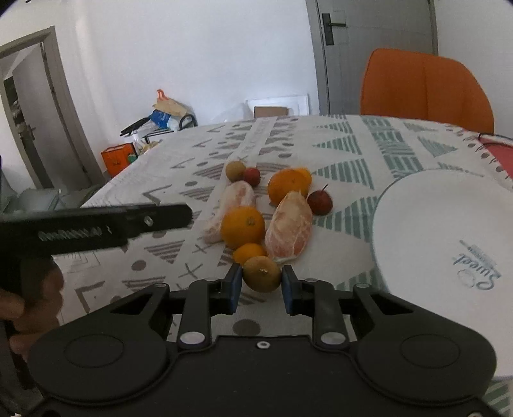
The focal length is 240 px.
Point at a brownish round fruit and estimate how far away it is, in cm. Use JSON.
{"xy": [262, 273], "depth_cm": 12.3}
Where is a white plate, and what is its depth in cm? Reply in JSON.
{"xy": [442, 244], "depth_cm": 16.5}
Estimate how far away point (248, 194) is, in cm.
25.1
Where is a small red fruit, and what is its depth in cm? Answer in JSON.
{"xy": [320, 202], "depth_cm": 22.4}
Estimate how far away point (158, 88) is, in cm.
171.8
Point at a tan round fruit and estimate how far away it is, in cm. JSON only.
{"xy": [235, 170], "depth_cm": 30.2}
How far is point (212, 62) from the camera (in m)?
1.510
